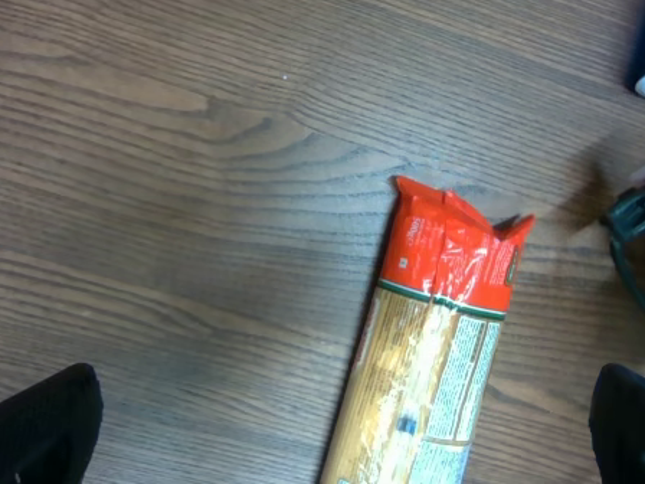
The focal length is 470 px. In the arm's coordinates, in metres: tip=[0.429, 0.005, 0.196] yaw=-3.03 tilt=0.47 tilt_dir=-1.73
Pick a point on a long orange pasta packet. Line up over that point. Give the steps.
Long orange pasta packet: pixel (431, 355)
Going straight down, the gripper lands at: (292, 278)
Gap right in the picture: about 0.080 m
Gap up in the picture: about -0.040 m
Picture right, in the arm's axes = (cos(yaw), sin(yaw)) = (cos(-3.03), sin(-3.03)) = (-0.994, -0.111)
Picture up, in the arm's axes = (-sin(yaw), cos(yaw)) = (0.111, -0.994)
Move = gap right * picture right + gap up * picture up = 0.080 * (-0.994, -0.111) + (-0.040) * (0.111, -0.994) = (-0.084, 0.031) m
Goal = tip + move = (0.429, 0.005) + (-0.084, 0.031) = (0.345, 0.036) m
Distance to move = sqrt((-0.084)^2 + 0.031^2) = 0.090 m
Lined up to begin with (within 0.02 m)? 0.090 >= 0.02, so no
